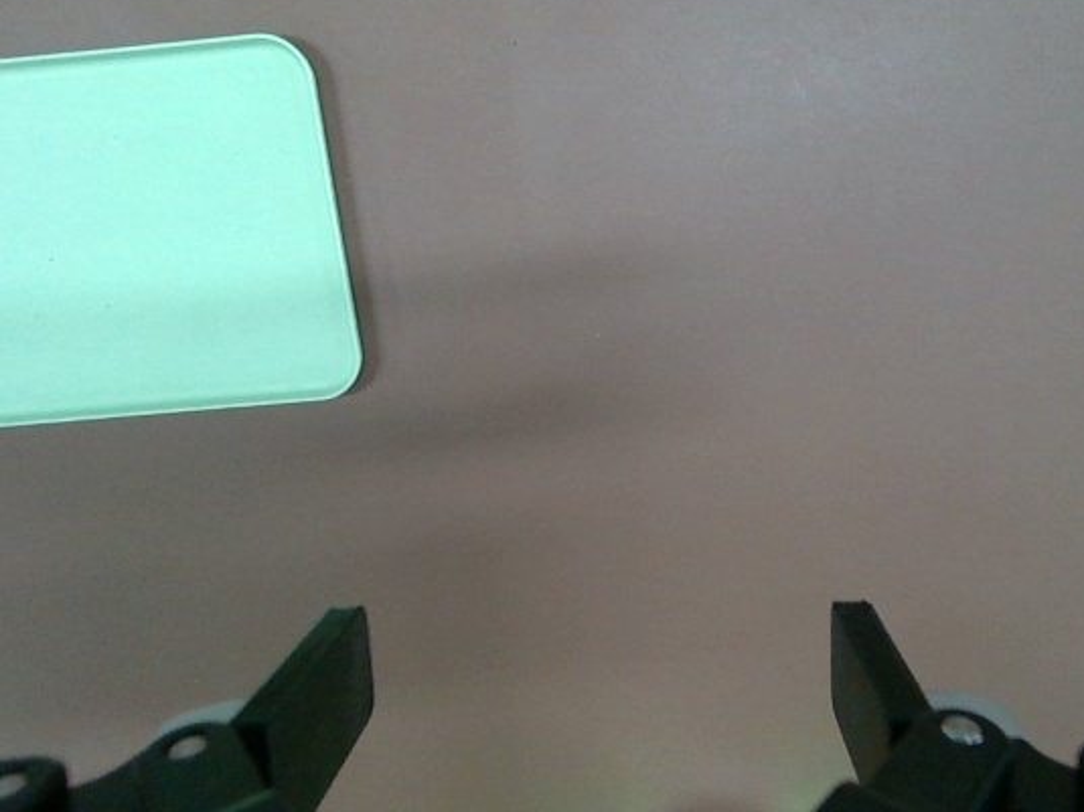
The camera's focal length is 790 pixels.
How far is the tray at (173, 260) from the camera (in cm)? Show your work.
Physical size ~ 27.0 cm
Edges: (152, 45), (182, 410)
Apparent size = sqrt((182 - 152)**2 + (410 - 45)**2) = 366 px
Depth = focal length * physical size / apparent size = 790 * 27.0 / 366 = 58.3 cm
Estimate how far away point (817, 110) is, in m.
0.551
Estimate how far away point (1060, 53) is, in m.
0.539
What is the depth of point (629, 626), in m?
0.641
